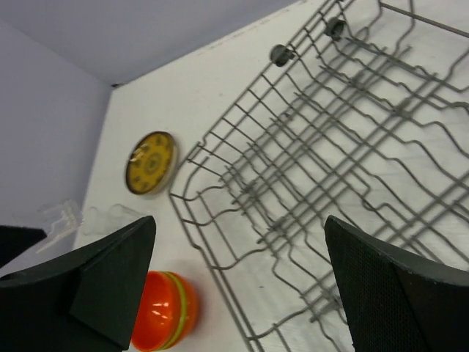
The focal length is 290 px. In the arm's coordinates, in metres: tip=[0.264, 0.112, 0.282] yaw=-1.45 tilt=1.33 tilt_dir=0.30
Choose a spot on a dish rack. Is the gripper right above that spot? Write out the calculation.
Dish rack: at (349, 130)
Spot straight below the gripper: (366, 263)
Offset right in the picture ≈ 0.006 m, after correcting for the viewing angle (in raw pixels, the point is left of the landing spot)
Offset up in the picture ≈ 0.184 m
Picture right, in the arm's axes = (cos(yaw), sin(yaw)) = (cos(-1.45), sin(-1.45)) = (0.121, -0.993)
Picture up, in the arm's axes = (-sin(yaw), cos(yaw)) = (0.993, 0.121)
Move = offset right * picture right + offset up * picture up = 0.006 * (0.121, -0.993) + 0.184 * (0.993, 0.121) = (0.183, 0.016) m
Goal = tip + move = (0.264, 0.112) + (0.183, 0.016) = (0.447, 0.128) m
Length of the move = sqrt(0.183^2 + 0.016^2) = 0.184 m
Lined up (within 0.02 m)? 0.184 >= 0.02, so no
